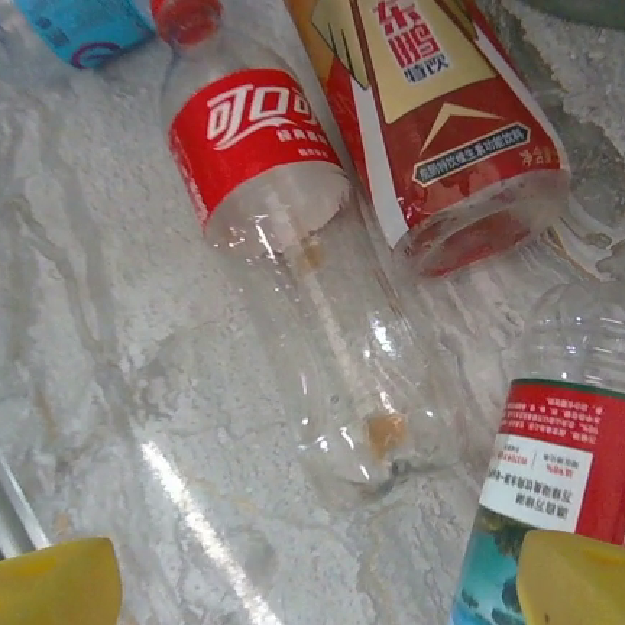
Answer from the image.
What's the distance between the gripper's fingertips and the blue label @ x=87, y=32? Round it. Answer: 28cm
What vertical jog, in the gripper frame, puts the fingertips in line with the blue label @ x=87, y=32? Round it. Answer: up: 9cm
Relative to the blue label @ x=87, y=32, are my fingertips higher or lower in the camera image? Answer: lower
